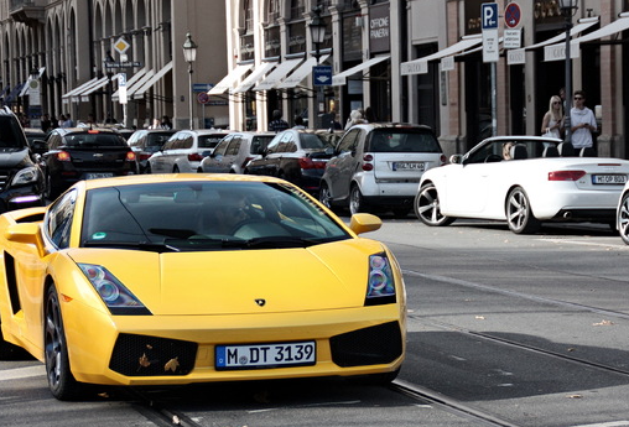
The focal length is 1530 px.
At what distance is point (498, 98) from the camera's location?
37.6 m

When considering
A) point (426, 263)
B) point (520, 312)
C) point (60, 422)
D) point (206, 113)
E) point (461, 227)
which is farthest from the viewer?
point (206, 113)

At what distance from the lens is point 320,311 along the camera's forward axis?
741cm

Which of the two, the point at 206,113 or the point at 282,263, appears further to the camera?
the point at 206,113

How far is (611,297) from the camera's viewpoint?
497 inches

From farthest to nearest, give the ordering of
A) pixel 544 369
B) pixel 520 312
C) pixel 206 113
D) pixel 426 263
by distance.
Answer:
pixel 206 113
pixel 426 263
pixel 520 312
pixel 544 369

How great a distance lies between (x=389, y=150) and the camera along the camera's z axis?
25.0 m

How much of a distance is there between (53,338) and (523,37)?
29252 millimetres

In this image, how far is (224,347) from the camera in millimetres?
7234

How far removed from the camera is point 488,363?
29.5 ft

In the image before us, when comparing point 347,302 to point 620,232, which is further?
point 620,232

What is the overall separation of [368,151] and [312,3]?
27.2 meters

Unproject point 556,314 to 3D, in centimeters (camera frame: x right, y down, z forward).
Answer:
(180, 76, 1141)

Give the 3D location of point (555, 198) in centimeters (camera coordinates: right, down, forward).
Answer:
(309, -19, 1966)

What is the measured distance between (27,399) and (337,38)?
137 feet

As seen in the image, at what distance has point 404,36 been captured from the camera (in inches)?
1725

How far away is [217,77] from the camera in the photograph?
67.7 m

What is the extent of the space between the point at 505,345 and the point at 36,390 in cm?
310

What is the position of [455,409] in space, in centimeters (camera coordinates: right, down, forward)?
(68, 95, 743)

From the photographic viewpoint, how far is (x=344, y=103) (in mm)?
50015

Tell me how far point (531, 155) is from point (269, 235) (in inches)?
560

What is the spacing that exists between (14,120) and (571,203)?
24.5ft

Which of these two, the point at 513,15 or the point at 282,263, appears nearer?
the point at 282,263
